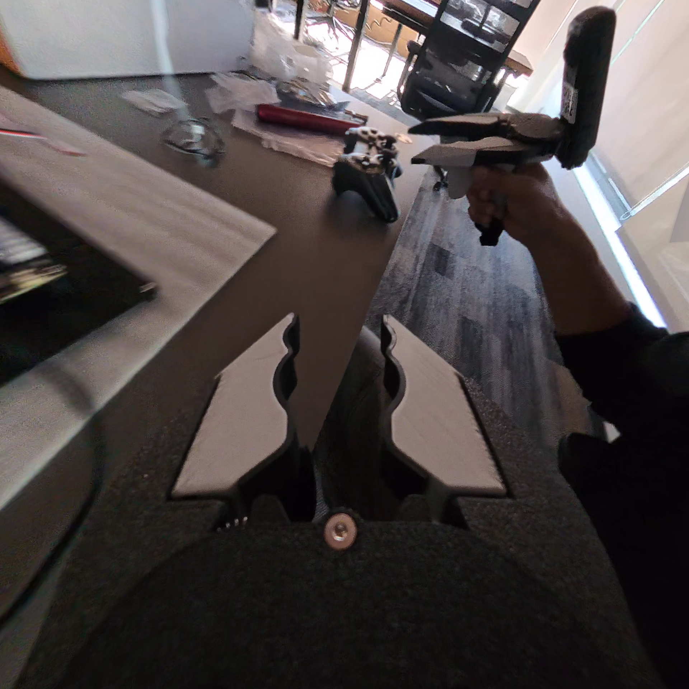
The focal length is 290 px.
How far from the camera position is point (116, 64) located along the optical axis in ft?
1.14

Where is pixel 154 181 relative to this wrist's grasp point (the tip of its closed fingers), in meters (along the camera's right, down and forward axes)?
(-0.179, -0.139, 0.120)

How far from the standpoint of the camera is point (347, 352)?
0.787 ft

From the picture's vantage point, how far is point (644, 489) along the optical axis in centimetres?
24.1

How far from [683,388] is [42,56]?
2.328ft

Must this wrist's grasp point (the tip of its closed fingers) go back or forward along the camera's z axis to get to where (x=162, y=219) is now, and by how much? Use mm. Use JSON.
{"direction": "forward", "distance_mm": 97}

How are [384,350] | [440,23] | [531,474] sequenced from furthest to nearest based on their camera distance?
[440,23] > [384,350] > [531,474]

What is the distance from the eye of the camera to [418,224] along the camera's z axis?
1.84 meters

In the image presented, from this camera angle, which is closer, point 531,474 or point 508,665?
point 508,665

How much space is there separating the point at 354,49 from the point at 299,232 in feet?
8.68

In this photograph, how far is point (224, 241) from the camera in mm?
259

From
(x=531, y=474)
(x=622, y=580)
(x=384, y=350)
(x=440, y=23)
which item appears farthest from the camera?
(x=440, y=23)

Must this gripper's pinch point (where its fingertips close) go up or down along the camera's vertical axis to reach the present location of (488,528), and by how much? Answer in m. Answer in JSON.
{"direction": "down", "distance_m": 0.050}

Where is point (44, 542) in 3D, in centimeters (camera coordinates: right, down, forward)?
(-13.4, 8.9, 12.9)

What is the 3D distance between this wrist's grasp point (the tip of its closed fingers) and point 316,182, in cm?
28.9

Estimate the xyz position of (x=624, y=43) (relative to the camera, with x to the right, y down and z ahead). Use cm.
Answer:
(269.4, -288.7, 277.7)

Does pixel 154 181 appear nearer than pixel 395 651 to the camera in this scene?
No

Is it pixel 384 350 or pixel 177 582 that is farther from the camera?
pixel 384 350

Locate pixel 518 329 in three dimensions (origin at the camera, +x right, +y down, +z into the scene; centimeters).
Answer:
(94.0, -8.0, 156.0)

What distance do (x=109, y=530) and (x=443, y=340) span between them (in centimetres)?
137.0

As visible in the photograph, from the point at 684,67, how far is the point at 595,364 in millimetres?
3149

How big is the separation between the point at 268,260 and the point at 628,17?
196.50 inches

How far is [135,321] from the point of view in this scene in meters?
0.19

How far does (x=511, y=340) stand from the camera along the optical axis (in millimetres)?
1487

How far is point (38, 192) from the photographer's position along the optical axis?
22.4 centimetres

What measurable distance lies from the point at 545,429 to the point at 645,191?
174.8 cm

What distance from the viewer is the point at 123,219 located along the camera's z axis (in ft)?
0.77
